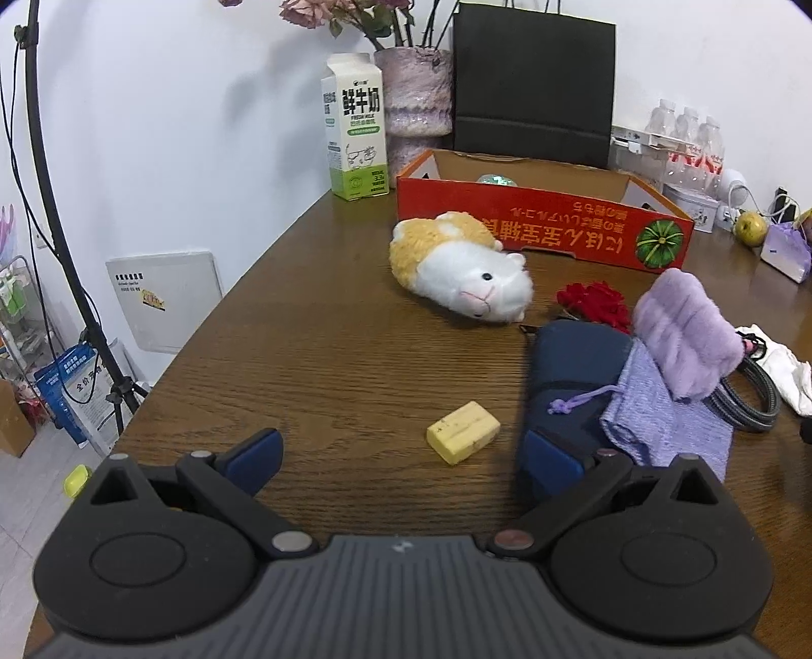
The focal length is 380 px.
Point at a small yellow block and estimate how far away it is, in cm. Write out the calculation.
Position in the image: (469, 429)
Opposite edges: (435, 450), (490, 414)
Apparent size = √((490 − 435)² + (450 − 414)²) = 66 px
True size ≈ 3.3 cm
Depth = focal length × true size / apparent size = 380 × 3.3 / 66 = 19.0 cm
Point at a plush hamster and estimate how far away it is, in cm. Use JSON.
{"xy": [446, 259], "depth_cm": 25.6}
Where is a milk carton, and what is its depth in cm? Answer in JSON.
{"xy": [350, 85], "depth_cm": 44.3}
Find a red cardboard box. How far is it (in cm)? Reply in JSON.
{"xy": [587, 214], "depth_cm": 33.1}
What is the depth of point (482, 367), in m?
0.233
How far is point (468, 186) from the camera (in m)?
0.344
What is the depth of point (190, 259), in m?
0.818
